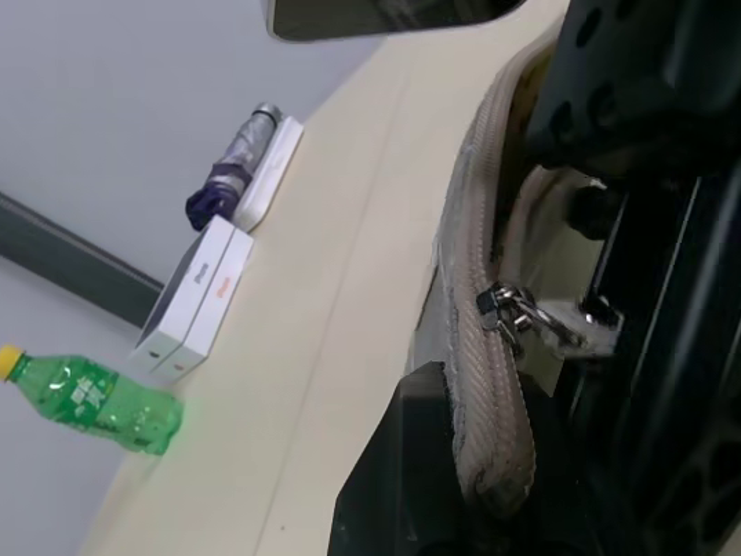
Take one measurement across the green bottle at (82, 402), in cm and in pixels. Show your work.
Real size ≈ 5.6 cm
Endpoints: (73, 427), (97, 363)
Size in pixels = sqrt((97 - 73)^2 + (427 - 363)^2) = 68 px
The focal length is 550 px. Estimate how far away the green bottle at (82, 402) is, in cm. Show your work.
Distance from the camera = focal length * real size / size in pixels = 550 * 5.6 / 68 = 45.3 cm
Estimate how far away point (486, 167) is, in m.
0.089
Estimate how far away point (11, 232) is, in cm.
78.5
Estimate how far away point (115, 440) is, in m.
0.471
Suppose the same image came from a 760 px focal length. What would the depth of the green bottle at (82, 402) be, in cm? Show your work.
Distance from the camera = focal length * real size / size in pixels = 760 * 5.6 / 68 = 62.6 cm
